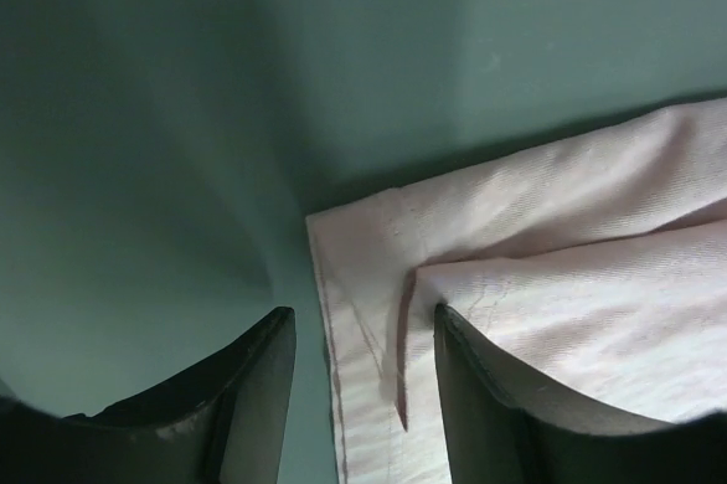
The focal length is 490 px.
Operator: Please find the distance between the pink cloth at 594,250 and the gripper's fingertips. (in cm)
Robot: 7.4
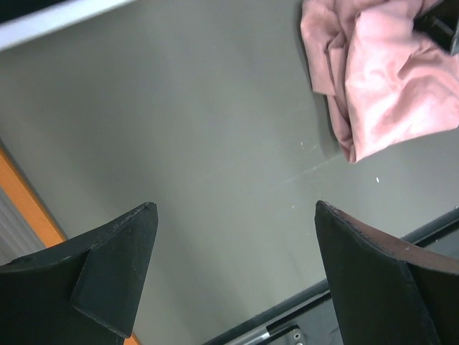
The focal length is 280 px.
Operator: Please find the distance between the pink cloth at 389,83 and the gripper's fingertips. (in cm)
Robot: 29.7
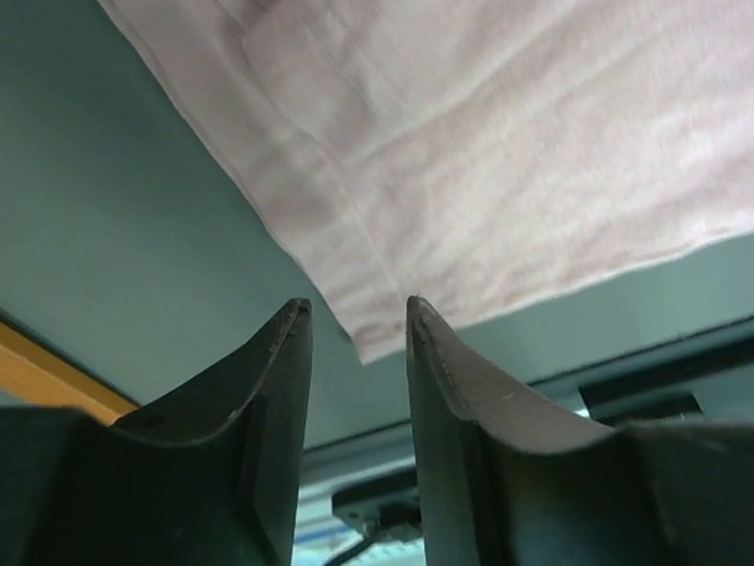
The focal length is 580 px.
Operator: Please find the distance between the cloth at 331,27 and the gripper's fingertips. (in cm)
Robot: 7.0
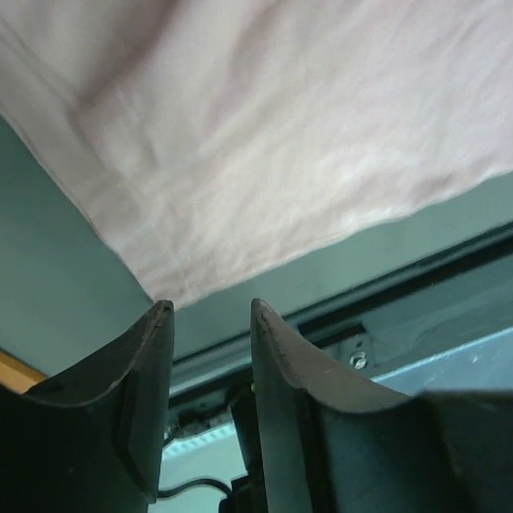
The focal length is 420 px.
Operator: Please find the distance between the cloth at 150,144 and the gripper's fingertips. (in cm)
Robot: 6.8
